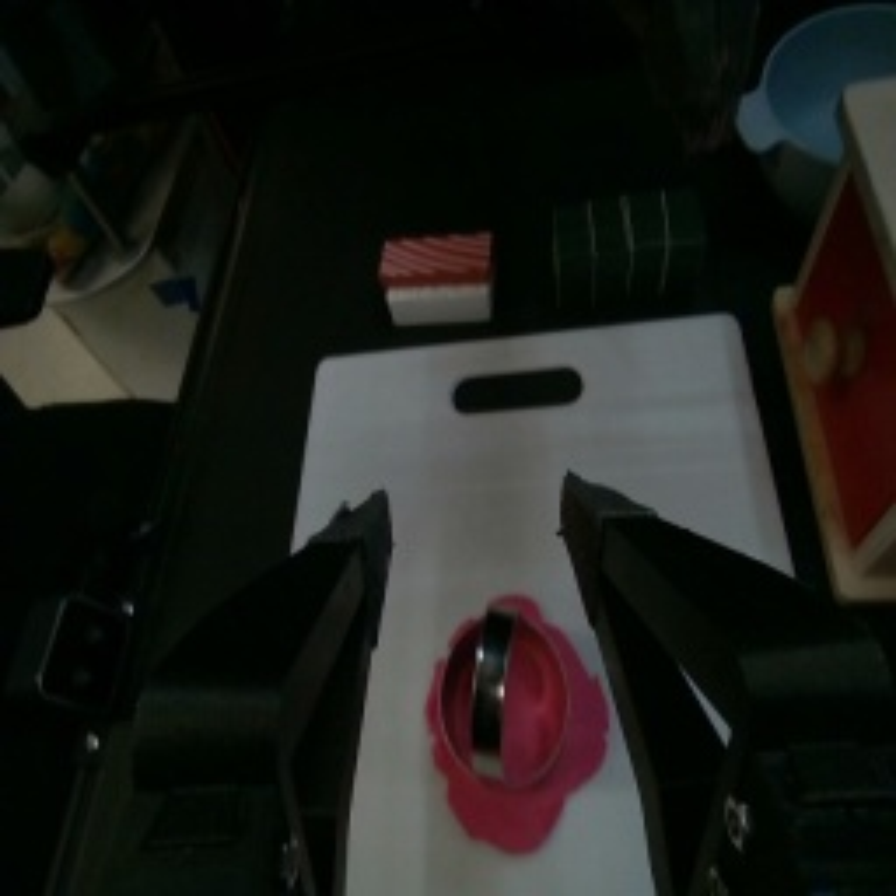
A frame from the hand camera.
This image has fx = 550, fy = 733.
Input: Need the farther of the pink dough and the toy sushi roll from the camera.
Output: toy sushi roll
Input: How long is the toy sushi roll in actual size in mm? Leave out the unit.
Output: 89
